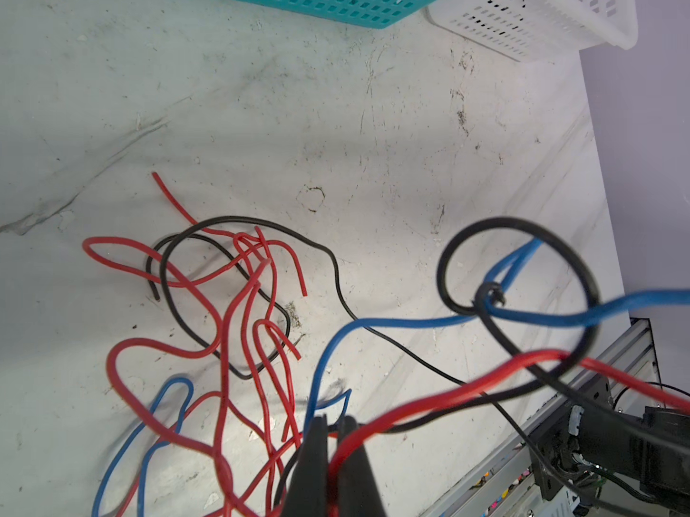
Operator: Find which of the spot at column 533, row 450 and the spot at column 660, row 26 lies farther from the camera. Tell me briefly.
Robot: The spot at column 660, row 26 lies farther out.
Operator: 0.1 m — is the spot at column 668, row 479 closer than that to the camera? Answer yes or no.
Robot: No.
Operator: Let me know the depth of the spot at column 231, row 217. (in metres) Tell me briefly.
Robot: Somewhere near 0.21 m.
